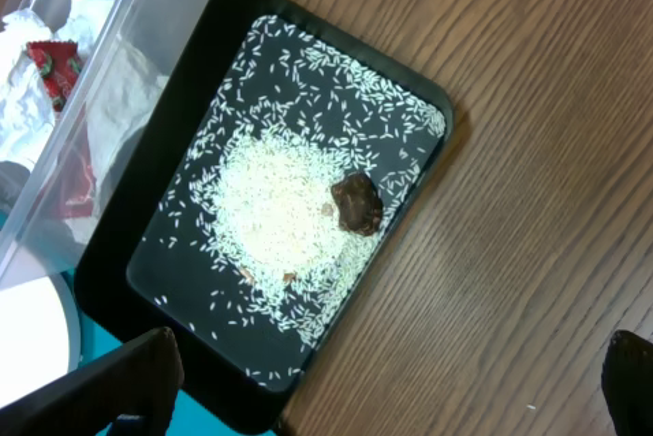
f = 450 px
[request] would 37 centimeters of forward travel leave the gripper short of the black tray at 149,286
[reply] no
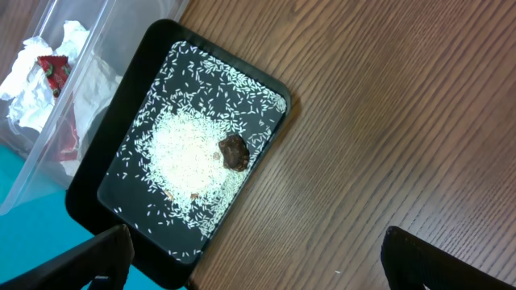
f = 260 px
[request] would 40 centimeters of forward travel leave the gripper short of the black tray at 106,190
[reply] no
